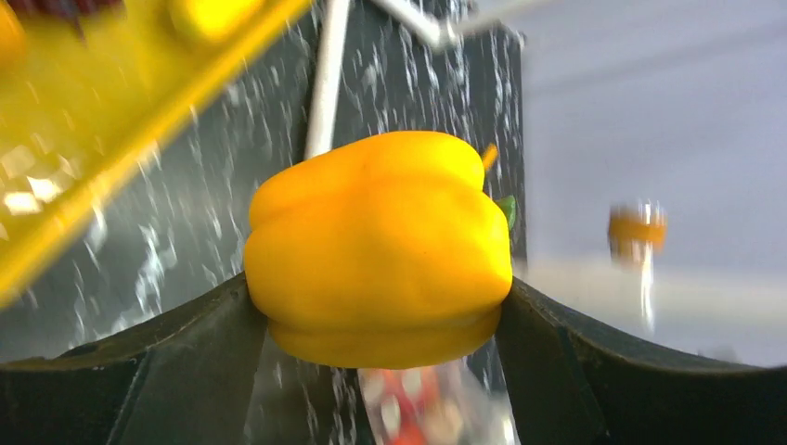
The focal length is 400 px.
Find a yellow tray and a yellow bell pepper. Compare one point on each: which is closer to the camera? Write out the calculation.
Yellow tray: pixel (102, 95), depth ≈ 30.7 cm
Yellow bell pepper: pixel (378, 252), depth ≈ 10.2 cm
Compare the depths: 10.2 < 30.7
Answer: yellow bell pepper
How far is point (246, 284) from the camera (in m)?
0.12
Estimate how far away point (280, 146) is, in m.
0.43
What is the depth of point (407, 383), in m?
0.41
